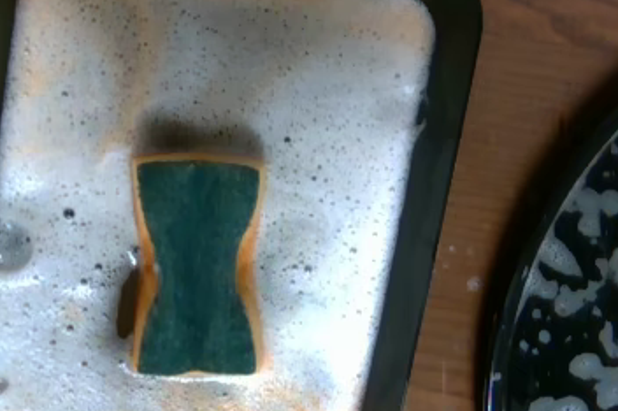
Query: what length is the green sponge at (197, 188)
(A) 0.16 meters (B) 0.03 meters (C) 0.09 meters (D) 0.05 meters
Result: (C)
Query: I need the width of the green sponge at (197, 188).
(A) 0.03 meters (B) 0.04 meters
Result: (B)
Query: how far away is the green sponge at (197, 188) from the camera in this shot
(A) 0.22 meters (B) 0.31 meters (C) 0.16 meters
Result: (A)
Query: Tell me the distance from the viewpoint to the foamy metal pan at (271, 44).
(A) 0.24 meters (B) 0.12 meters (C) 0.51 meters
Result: (A)
